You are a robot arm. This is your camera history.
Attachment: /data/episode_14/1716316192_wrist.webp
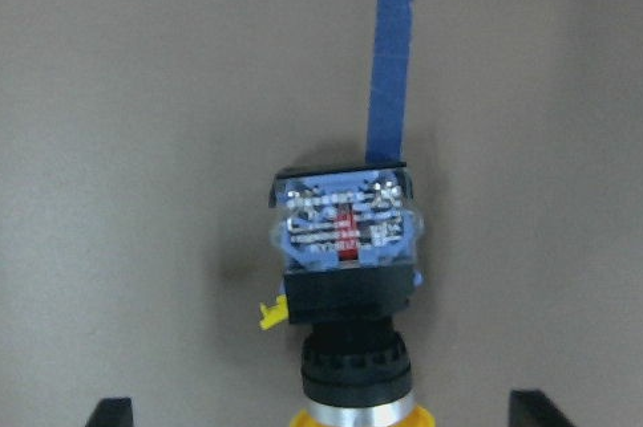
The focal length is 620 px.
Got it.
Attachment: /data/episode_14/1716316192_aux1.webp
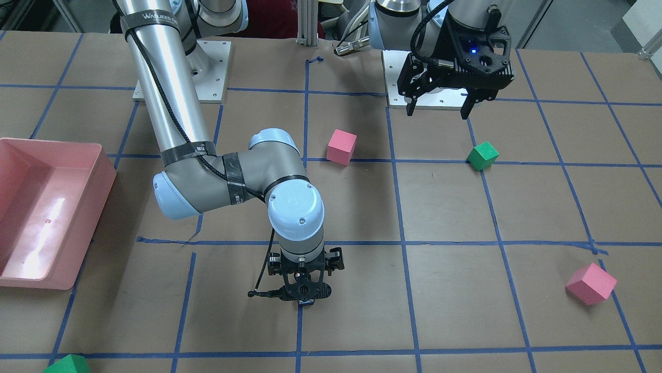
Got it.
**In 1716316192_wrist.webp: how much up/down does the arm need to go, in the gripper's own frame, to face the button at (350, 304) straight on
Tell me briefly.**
About 0.028 m up.

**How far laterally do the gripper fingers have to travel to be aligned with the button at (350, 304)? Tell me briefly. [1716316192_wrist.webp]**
Best guess: 0.008 m to the right.

